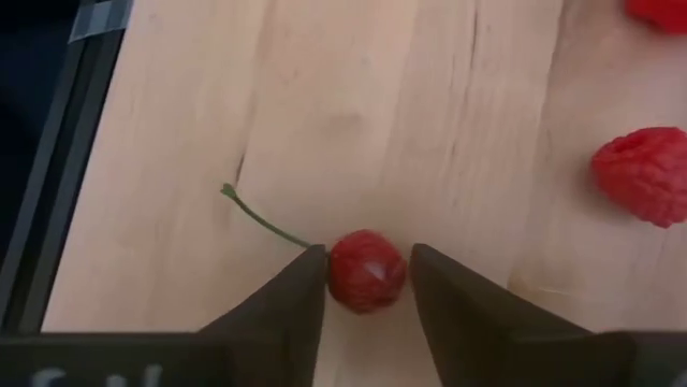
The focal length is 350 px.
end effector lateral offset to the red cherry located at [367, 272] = left 0.3 centimeters
